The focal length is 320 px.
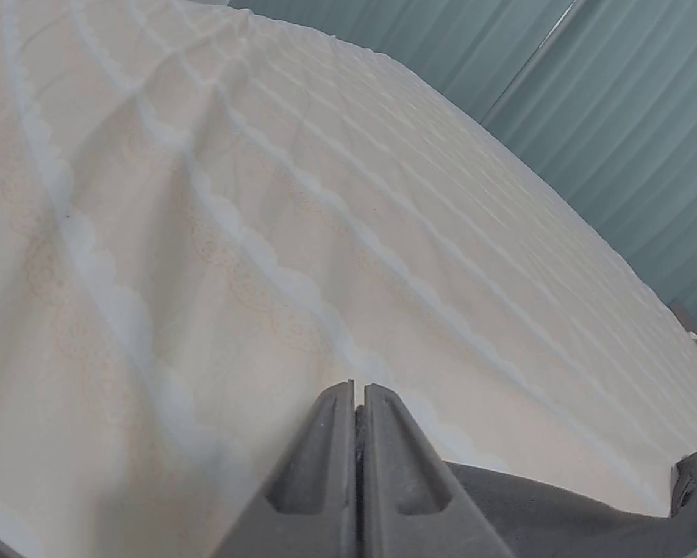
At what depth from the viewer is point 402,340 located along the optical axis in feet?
0.576

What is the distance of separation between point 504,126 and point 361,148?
1236 mm

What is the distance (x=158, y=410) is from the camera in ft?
0.307

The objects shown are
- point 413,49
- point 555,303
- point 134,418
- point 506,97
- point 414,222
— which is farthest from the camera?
point 413,49

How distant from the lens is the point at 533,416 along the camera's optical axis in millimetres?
191

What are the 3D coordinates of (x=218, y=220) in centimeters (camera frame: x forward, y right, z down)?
(15.7, -6.8, -2.9)

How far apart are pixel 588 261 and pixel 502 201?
0.277m

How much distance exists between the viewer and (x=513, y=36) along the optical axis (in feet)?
3.288

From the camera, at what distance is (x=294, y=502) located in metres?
0.055

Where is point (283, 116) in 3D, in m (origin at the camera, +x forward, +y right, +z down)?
(0.266, -0.062, -0.148)

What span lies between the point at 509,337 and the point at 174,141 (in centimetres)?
27.2

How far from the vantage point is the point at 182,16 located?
11.97 inches

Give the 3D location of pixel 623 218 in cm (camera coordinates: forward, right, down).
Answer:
(110.2, 122.2, -22.5)

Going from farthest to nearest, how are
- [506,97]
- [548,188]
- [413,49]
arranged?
[413,49] → [506,97] → [548,188]

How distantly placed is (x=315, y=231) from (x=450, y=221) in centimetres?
17.0

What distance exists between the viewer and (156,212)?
12.9cm

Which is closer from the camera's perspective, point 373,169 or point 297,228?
point 297,228

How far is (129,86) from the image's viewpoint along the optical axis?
176 mm

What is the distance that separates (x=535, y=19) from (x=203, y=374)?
1.604m

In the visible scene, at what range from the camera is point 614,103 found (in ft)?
3.016

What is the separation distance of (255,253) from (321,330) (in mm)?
51

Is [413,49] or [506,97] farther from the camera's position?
[413,49]

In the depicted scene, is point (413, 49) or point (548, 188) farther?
point (413, 49)
